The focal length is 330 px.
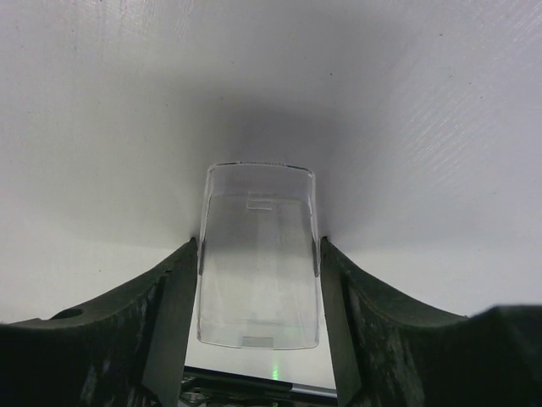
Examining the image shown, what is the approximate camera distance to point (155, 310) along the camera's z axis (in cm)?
8.9

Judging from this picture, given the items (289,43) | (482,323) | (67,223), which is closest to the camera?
(482,323)

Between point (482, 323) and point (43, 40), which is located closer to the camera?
point (482, 323)

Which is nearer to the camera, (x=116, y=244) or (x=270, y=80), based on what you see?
(x=270, y=80)

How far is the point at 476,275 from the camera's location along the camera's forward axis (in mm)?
164

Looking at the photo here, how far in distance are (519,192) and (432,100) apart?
57mm

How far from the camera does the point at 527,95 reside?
89 mm

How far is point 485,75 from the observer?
0.085 m

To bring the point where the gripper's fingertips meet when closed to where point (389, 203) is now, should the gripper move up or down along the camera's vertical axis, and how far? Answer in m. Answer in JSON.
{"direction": "up", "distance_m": 0.020}

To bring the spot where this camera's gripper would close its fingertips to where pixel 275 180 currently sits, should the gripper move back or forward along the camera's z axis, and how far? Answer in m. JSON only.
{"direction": "back", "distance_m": 0.036}

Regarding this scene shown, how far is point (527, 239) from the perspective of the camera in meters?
0.140

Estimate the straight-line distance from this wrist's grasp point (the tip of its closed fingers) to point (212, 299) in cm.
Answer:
3.2

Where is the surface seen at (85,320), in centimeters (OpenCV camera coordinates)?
(-3.8, 2.3, 6.7)

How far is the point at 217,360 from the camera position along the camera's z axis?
29.9cm

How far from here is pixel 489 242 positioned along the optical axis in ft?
0.467

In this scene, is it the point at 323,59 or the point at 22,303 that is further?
the point at 22,303

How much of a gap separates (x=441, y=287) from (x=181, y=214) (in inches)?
5.47

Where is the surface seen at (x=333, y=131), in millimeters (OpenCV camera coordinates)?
(18, -22, 100)

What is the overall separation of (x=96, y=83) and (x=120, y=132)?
0.055 ft

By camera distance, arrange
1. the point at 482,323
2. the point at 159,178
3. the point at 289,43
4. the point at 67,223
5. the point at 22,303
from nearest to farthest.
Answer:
1. the point at 482,323
2. the point at 289,43
3. the point at 159,178
4. the point at 67,223
5. the point at 22,303

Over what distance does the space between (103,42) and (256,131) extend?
4.5 cm

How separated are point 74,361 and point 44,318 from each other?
22.4cm

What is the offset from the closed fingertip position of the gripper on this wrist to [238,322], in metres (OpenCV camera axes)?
(-0.011, 0.038, 0.014)

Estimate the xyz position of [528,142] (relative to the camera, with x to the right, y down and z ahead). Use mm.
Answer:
(78, -19, 101)

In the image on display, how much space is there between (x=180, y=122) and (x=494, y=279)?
168 mm

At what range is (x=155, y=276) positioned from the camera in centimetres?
10.2

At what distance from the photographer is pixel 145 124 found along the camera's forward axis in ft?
0.329
